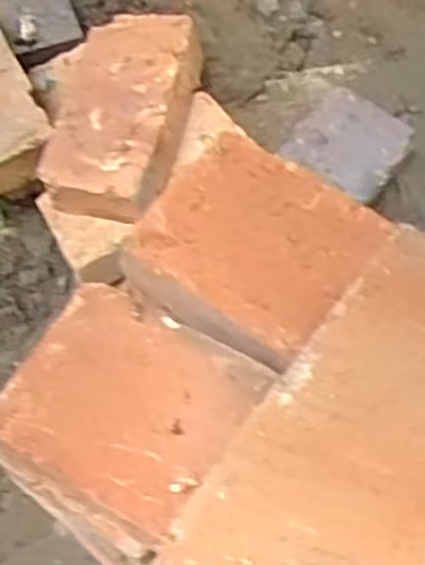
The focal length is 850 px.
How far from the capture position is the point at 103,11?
0.776m

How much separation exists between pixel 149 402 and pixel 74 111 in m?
0.305

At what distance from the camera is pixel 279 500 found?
13.47 inches

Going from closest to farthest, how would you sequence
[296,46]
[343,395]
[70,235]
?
[343,395]
[70,235]
[296,46]

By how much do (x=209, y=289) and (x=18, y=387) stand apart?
107 millimetres

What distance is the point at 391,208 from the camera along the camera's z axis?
0.669m

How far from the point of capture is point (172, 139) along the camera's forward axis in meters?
0.625

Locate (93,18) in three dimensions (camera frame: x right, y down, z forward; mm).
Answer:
(-109, -240, 778)

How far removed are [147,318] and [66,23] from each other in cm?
41.0

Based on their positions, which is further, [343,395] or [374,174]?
[374,174]

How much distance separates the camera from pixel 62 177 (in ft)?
1.992

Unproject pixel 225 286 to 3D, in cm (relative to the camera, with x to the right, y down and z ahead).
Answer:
(0.7, 0.2, 43.0)

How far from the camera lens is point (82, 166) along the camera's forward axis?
608mm

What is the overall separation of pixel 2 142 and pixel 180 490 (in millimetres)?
346

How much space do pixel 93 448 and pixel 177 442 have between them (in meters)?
0.039

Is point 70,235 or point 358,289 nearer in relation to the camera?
point 358,289

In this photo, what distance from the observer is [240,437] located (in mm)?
354

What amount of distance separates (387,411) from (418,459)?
0.023 meters

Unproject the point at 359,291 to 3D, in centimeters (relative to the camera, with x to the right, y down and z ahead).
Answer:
(6.6, 0.5, 39.1)

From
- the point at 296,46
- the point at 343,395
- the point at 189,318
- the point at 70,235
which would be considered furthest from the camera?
the point at 296,46

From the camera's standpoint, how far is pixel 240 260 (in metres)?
0.438

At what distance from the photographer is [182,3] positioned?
0.767m
